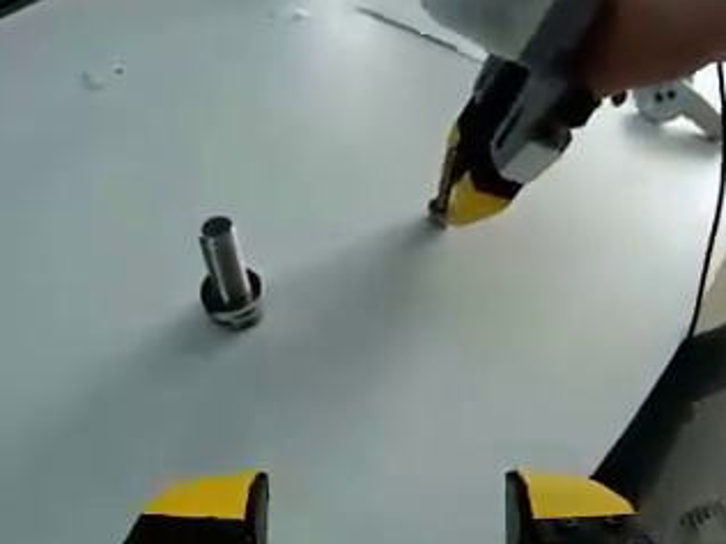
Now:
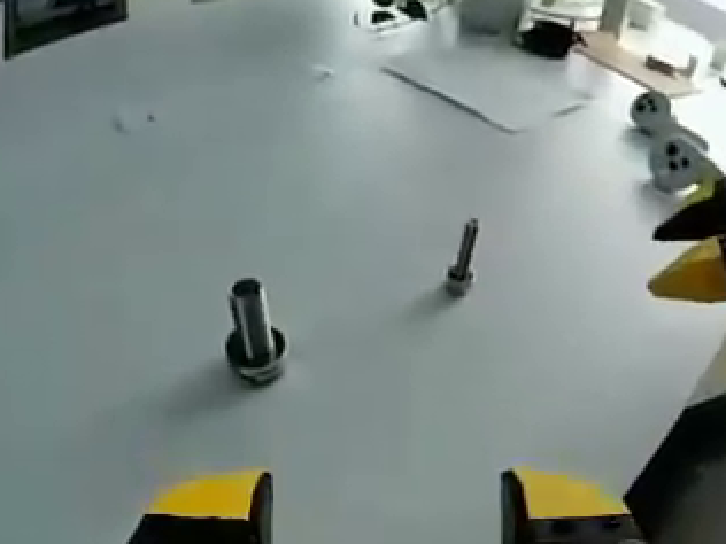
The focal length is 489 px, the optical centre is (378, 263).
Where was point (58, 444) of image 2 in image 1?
[38, 411]
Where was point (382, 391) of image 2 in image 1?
[365, 332]
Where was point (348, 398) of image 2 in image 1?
[329, 341]
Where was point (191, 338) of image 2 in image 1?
[164, 287]
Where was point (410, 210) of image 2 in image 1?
[388, 146]
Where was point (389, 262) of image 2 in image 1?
[368, 200]
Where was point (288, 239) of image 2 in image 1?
[263, 182]
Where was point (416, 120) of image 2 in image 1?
[393, 57]
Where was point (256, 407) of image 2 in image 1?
[234, 355]
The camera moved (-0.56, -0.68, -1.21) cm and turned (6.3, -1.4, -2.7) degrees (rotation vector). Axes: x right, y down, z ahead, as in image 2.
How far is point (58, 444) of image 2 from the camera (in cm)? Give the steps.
Same point in image 1: (38, 411)
Lens distortion: too large to triangulate
Depth by eye ≈ 23.4 cm
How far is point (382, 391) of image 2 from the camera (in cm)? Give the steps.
Same point in image 1: (365, 332)
Lens distortion: small
Without the rotation = (365, 332) rotated by (-6.3, 1.4, 2.7) degrees = (372, 387)
Disparity in x = 372 − 382 = -10 px
Pixels from centre = 372 − 378 = -6 px
Depth = (focal length × move right − pixels from centre × move ahead) / disparity = (489 × (-0.56) − (-6) × (-1.21)) / (-10) = (-273.84 − 7.26) / (-10) = -281.1 / (-10) = 28.1 cm
